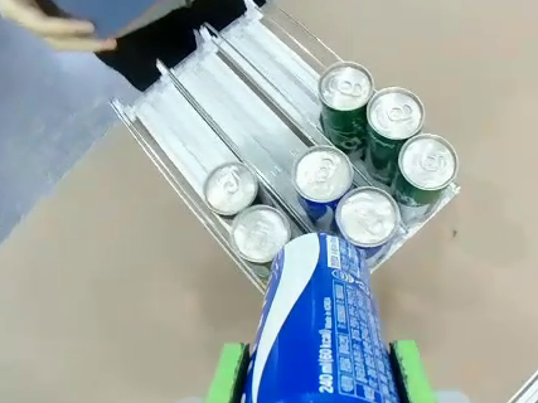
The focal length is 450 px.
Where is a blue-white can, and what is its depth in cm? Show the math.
Pixel: (321, 169)
Endpoints: (292, 173), (341, 196)
Apparent span = √((341 - 292)² + (196 - 173)²) = 54 px
True span ≈ 4.7 cm
Depth = focal length · true span / apparent span = 450 · 4.7 / 54 = 39.2 cm
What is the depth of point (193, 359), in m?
0.496
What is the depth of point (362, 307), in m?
0.151
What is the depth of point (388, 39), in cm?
57.1
